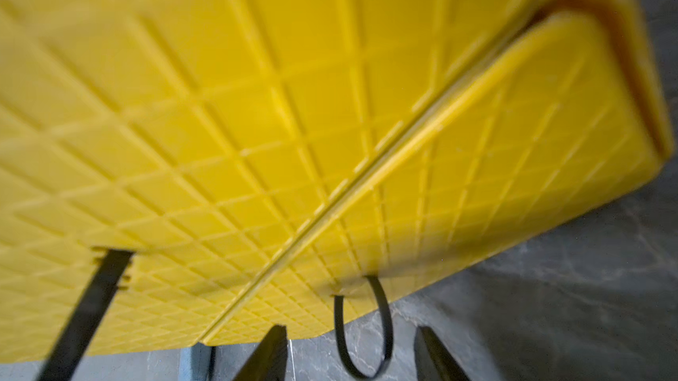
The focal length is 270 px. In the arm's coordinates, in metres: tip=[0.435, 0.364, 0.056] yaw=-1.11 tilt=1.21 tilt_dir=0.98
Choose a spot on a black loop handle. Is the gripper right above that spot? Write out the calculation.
Black loop handle: pixel (387, 312)
Going straight down, the gripper lands at: (355, 337)
Error right in the picture ~ 0.012 m
Error up in the picture ~ 0.008 m
Picture right, in the arm's axes = (cos(yaw), sin(yaw)) = (cos(-1.11), sin(-1.11)) = (0.445, -0.896)
Picture up, in the arm's axes = (-sin(yaw), cos(yaw)) = (0.896, 0.445)
Move = error right * picture right + error up * picture up = 0.012 * (0.445, -0.896) + 0.008 * (0.896, 0.445) = (0.013, -0.007) m
Target = tip + move = (0.435, 0.364) + (0.013, -0.007) = (0.448, 0.357) m
Distance to move = sqrt(0.013**2 + (-0.007)**2) = 0.015 m
Lined up (within 0.02 m)? 0.015 < 0.02, so yes
